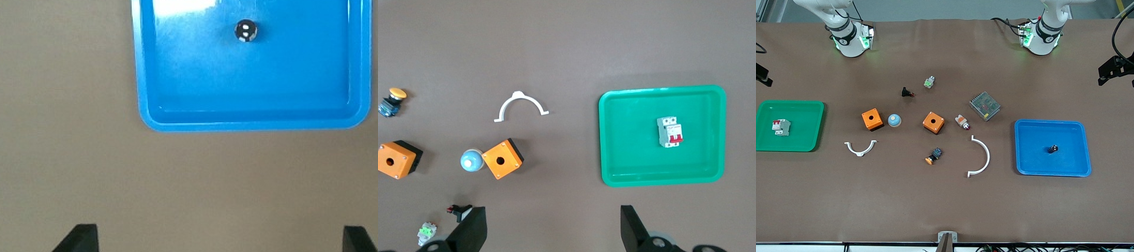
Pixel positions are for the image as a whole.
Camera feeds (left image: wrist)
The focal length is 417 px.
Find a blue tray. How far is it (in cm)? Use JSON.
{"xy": [144, 44], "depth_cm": 60.6}
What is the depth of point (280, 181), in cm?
64.7
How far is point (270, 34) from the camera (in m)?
0.61
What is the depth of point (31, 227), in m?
0.68
